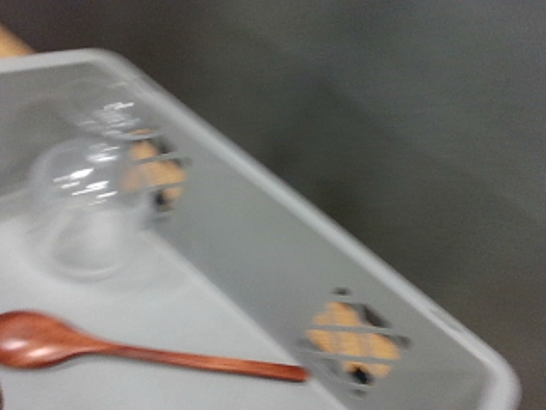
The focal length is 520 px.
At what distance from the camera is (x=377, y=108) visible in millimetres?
480

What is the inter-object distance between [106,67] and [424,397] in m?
0.354

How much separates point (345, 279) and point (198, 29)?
33.1 cm

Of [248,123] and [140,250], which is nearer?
[140,250]

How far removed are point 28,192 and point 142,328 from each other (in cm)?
16.1

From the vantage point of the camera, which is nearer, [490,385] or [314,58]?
[490,385]

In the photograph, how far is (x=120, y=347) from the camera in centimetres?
35.7

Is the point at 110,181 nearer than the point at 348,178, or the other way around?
the point at 110,181

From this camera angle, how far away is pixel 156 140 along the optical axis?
430 mm

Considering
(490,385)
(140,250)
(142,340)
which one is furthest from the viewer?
(140,250)

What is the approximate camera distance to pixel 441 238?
1.620 feet

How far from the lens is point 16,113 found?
1.299ft

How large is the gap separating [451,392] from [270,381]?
13.1cm

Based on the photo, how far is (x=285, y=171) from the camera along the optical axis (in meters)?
0.559

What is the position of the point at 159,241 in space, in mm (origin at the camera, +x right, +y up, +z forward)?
(-108, -33, 460)

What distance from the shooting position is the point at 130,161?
387 millimetres

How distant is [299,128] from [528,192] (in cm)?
22.0

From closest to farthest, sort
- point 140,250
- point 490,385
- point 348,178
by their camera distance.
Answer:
point 490,385, point 140,250, point 348,178

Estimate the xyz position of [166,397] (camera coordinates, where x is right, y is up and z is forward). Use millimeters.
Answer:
(-78, -130, 355)

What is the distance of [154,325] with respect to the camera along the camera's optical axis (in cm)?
39.4

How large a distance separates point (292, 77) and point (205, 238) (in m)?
0.190

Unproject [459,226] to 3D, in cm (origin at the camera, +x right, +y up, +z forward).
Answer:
(16.3, -2.0, 48.1)

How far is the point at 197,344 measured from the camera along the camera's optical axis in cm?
39.7
